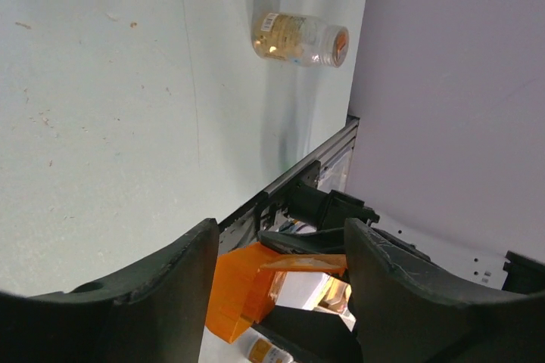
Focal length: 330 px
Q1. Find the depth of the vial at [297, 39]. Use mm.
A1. 329

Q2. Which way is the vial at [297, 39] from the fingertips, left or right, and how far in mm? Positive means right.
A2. 15

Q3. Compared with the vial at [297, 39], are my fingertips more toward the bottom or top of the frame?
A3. bottom

